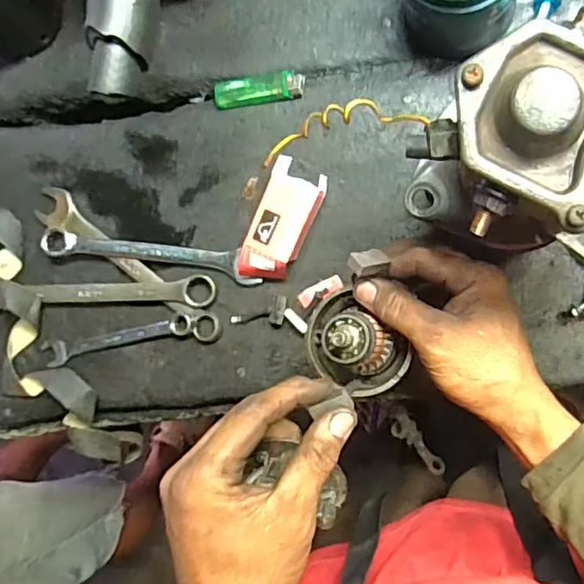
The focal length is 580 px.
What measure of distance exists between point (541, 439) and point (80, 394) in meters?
0.396

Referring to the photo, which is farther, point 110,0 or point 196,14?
point 196,14

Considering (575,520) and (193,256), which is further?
(193,256)

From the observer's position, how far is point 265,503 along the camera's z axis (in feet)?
1.053

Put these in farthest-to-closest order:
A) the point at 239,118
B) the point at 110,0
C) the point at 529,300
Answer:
1. the point at 239,118
2. the point at 529,300
3. the point at 110,0

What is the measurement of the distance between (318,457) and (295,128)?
0.988 ft

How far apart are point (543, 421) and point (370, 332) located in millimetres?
114

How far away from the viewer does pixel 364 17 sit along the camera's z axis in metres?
0.489

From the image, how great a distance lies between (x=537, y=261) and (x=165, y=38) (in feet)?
1.280

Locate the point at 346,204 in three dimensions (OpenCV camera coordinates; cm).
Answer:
(5.2, -7.8, 51.0)

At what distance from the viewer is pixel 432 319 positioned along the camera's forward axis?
13.32 inches

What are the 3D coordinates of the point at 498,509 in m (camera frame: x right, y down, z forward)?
(0.192, 0.199, 0.515)

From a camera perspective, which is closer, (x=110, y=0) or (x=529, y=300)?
(x=110, y=0)

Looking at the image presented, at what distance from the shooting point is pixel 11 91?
1.959 ft

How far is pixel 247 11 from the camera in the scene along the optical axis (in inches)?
20.59

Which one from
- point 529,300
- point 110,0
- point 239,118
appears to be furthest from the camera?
point 239,118

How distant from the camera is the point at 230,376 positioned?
0.544 metres

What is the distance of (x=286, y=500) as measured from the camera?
32.1cm

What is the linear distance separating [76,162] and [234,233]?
167 mm

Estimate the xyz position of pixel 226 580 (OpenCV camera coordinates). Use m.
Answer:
(-0.028, 0.142, 0.309)

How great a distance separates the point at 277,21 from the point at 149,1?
0.250 m

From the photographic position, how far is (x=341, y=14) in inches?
19.54

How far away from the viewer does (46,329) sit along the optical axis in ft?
1.964
